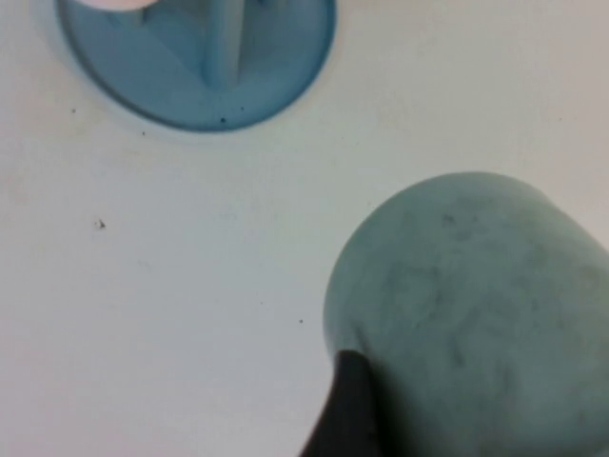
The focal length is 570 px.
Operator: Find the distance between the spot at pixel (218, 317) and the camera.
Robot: 370 mm
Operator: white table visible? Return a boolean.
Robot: true
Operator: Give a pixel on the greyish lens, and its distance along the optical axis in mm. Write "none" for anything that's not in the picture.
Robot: none
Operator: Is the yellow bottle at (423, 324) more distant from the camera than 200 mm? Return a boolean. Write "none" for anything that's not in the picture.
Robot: none
